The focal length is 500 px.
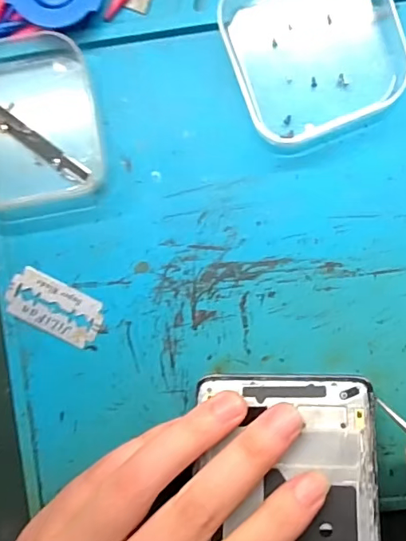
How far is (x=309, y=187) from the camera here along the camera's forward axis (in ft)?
0.682

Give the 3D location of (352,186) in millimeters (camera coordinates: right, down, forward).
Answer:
(62, -34, 204)

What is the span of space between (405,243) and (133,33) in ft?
0.458

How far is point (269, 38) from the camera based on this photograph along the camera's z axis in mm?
206

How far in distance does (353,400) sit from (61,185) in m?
0.151

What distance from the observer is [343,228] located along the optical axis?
0.671ft

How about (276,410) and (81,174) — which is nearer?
(276,410)

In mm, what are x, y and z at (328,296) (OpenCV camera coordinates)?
(53, 11, 205)

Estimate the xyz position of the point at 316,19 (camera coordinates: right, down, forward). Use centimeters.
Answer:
(4.6, -9.9, 20.5)

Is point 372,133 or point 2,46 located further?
point 2,46

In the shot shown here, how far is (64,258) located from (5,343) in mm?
45

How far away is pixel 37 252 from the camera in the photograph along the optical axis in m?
0.224

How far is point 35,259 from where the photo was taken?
224 mm

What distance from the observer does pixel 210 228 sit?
213 millimetres

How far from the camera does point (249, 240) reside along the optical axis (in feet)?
0.691

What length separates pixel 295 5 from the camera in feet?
0.675

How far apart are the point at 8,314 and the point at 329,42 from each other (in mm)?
175

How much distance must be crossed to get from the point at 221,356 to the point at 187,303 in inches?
1.06

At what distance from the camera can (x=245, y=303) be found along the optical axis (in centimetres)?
21.0

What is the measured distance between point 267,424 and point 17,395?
0.365 feet
